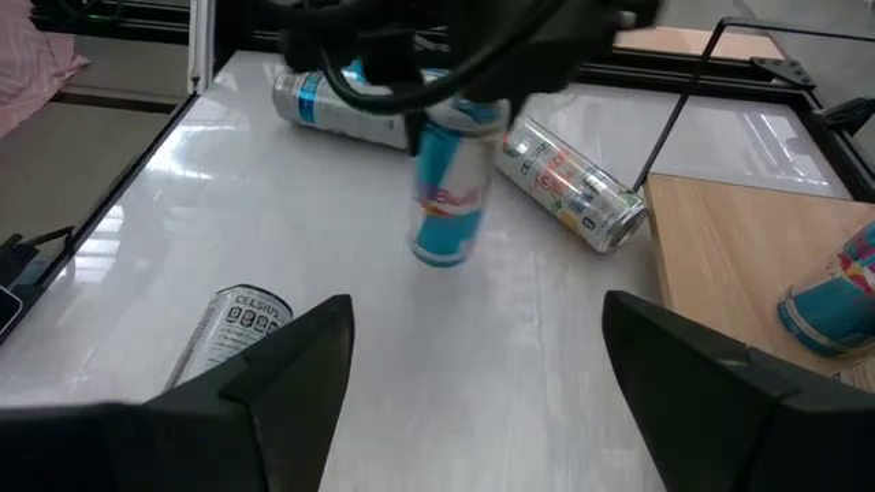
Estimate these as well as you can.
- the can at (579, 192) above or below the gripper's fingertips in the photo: above
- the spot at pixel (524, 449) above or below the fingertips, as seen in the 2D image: below
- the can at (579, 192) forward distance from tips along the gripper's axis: 27 cm
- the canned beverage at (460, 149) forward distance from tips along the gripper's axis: 16 cm
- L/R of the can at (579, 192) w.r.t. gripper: right
